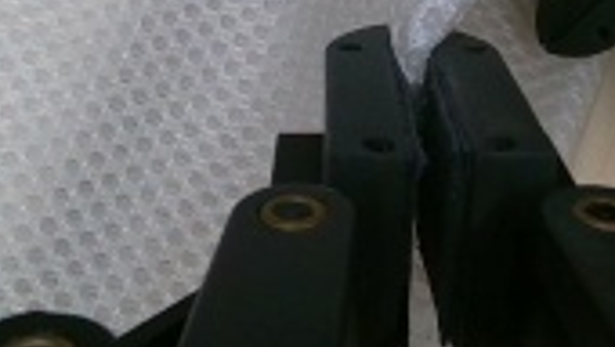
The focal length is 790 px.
In camera coordinates, point (338, 269) has a depth of 6.8 cm.
From where the picture was taken, point (370, 37) is about 11.1 cm away.
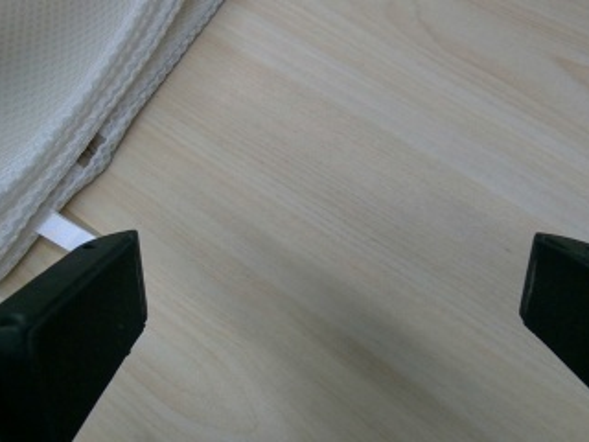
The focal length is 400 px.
In camera coordinates, point (545, 144) has a depth of 16.4 cm.
From where the picture was taken, point (179, 297) is about 16.2 cm away.
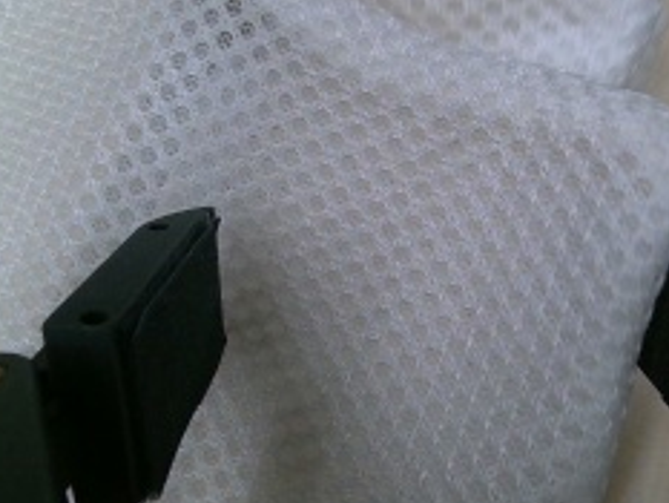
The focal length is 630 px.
In camera coordinates, point (515, 257) has a depth of 9.2 cm.
From where the picture was taken, point (561, 398) is about 8.8 cm away.
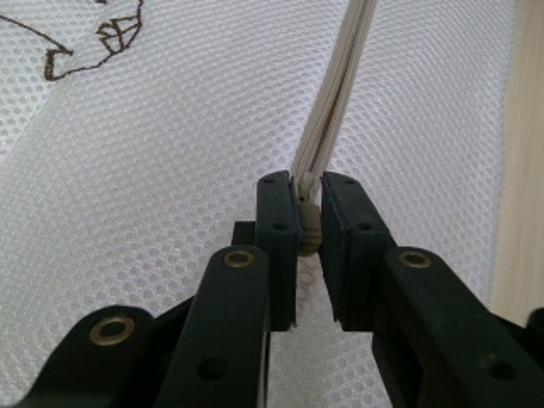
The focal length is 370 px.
In camera coordinates, point (65, 87) has a depth of 16.1 cm.
From where the picture was taken, point (349, 19) is about 18.9 cm away.
